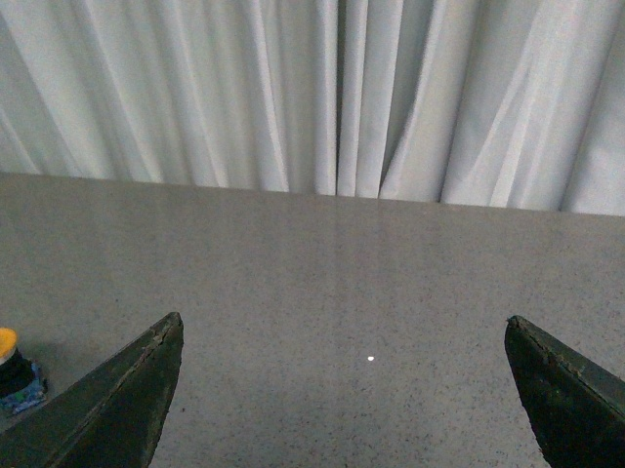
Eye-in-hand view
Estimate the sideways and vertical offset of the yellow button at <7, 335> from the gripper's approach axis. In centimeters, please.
It's 27.3 cm to the left and 17.0 cm down in the gripper's frame.
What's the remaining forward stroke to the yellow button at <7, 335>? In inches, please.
Still 6.7 in.
